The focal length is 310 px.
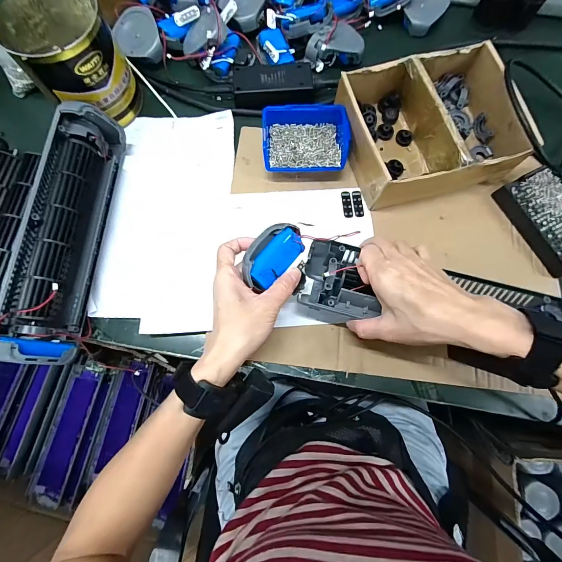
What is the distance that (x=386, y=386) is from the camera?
0.371 meters

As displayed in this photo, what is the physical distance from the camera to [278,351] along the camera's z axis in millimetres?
379

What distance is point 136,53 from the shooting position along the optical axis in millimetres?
462

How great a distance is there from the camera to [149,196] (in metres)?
0.420

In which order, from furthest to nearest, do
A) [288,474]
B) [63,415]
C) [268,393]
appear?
[63,415] > [288,474] > [268,393]

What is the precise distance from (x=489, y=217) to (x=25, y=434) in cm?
93.3

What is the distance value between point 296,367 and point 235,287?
0.138 metres

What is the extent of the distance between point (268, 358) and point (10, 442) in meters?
0.655

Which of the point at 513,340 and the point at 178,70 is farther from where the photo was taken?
the point at 178,70

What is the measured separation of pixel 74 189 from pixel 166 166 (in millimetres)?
120

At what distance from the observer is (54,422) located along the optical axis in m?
0.644

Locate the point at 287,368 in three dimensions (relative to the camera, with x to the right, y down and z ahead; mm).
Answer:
(8, 106, 375)

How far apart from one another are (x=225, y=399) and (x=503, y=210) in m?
0.427

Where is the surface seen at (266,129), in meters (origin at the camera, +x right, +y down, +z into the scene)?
(-0.019, -0.197, 0.405)

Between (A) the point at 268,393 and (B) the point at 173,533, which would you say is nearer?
(A) the point at 268,393

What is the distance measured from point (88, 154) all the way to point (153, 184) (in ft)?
0.265

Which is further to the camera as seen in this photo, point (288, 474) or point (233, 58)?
point (233, 58)

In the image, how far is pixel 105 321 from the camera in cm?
37.9

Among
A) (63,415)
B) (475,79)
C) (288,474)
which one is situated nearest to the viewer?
(288,474)

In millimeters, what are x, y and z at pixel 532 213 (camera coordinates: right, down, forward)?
(329, -88, 411)

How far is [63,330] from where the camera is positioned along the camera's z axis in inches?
14.05

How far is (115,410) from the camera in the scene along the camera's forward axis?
66.6cm

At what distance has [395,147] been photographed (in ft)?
1.451
